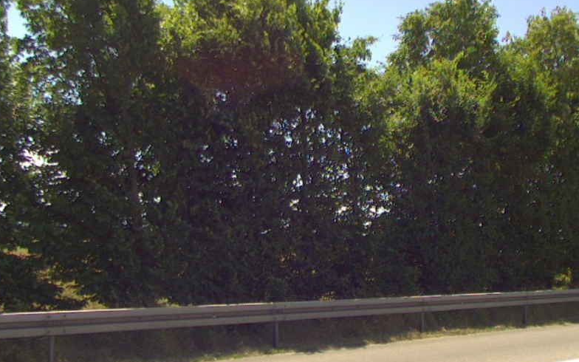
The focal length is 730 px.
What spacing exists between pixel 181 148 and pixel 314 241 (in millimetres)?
3792

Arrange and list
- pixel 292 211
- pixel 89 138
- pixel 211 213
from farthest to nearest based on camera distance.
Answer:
pixel 292 211
pixel 211 213
pixel 89 138

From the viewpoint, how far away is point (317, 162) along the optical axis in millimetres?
18862

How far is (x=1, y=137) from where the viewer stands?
11.9 metres

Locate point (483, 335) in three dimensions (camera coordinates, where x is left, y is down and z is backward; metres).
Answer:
(-3.75, 2.87, -14.09)

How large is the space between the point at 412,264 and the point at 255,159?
5623mm

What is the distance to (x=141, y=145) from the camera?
13.8 meters

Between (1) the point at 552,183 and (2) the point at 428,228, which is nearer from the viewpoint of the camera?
(2) the point at 428,228

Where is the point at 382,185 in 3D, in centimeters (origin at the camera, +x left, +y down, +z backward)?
(-234, 13, -1878)

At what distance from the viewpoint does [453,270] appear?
19.7 metres

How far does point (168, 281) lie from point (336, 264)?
5122 mm

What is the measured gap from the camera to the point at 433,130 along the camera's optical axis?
19620 mm

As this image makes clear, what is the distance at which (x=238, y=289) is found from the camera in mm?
14549

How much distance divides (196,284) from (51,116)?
4073 millimetres

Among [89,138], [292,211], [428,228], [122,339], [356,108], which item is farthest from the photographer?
[428,228]

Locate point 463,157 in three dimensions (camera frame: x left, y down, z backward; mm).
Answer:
(-4704, -574, -20233)

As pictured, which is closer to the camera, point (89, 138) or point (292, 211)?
point (89, 138)

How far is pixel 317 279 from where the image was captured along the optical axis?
16.6 meters

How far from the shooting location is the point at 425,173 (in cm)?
1888

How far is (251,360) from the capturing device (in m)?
10.2

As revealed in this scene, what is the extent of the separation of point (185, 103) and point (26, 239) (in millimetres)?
4191

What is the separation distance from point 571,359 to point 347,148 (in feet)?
26.1

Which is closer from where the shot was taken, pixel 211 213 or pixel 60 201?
pixel 60 201
